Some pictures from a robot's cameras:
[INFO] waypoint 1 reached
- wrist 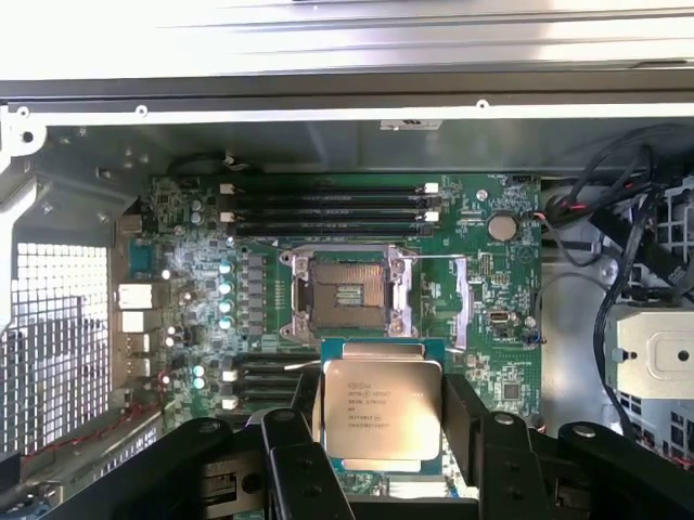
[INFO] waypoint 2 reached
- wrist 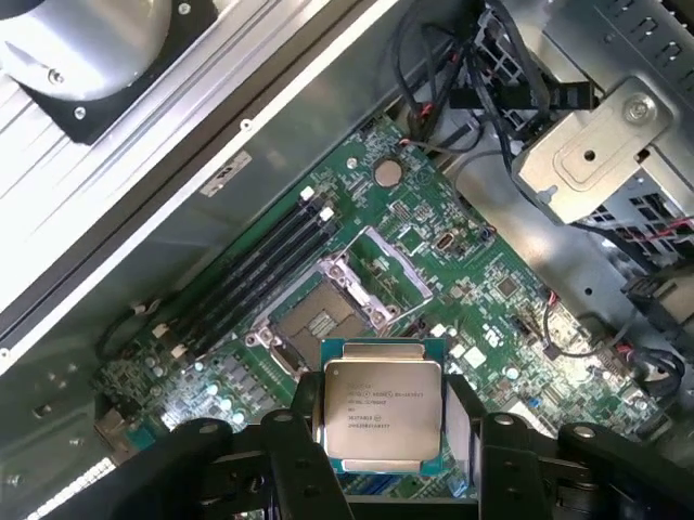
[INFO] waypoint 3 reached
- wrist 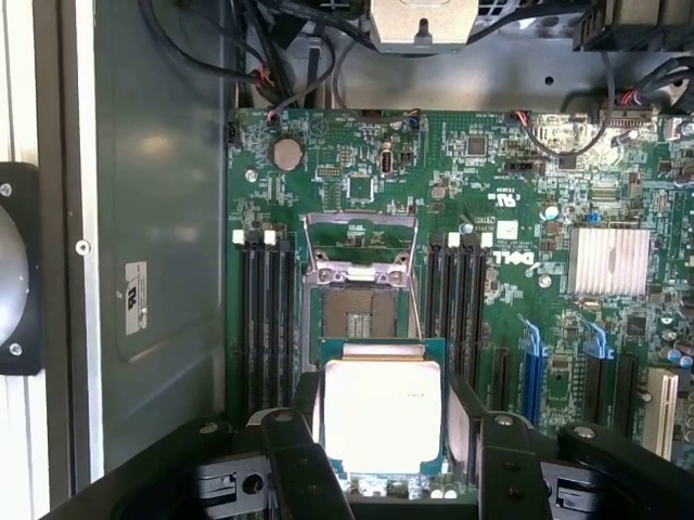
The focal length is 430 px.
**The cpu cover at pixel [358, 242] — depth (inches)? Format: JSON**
{"estimate_in": 11.1}

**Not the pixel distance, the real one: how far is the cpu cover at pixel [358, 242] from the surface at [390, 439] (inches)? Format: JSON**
{"estimate_in": 6.4}

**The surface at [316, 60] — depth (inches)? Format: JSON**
{"estimate_in": 11.4}

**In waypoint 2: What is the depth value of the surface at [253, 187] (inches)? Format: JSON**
{"estimate_in": 10.3}

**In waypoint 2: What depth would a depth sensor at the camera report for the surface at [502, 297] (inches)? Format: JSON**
{"estimate_in": 12.4}

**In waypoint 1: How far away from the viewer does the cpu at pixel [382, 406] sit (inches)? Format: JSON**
{"estimate_in": 5.5}

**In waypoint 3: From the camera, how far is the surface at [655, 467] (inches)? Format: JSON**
{"estimate_in": 3.3}

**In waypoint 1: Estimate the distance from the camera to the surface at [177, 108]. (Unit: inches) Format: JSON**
{"estimate_in": 6.7}

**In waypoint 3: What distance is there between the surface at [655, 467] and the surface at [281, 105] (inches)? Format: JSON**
{"estimate_in": 9.2}

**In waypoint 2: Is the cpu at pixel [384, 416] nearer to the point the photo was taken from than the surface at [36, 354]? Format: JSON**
{"estimate": true}

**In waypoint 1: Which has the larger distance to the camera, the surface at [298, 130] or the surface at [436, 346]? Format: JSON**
{"estimate": "surface at [298, 130]"}

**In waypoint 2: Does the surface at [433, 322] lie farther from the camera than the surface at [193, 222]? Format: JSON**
{"estimate": true}

